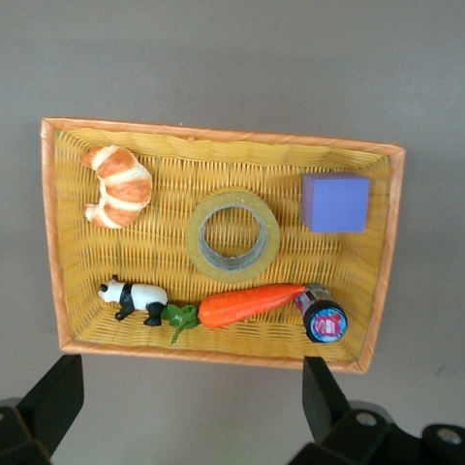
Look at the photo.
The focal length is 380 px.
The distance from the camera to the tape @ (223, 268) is 18 inches.
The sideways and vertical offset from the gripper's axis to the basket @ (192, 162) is 1 inch left and 5 inches up.
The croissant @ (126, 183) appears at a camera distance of 17 inches.
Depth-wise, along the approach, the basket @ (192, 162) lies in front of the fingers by 12 inches.
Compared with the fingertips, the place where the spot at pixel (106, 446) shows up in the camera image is lower.
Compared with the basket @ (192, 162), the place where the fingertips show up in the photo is lower.
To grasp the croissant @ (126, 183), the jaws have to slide left.
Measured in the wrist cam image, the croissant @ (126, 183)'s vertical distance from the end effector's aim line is 4 inches up.
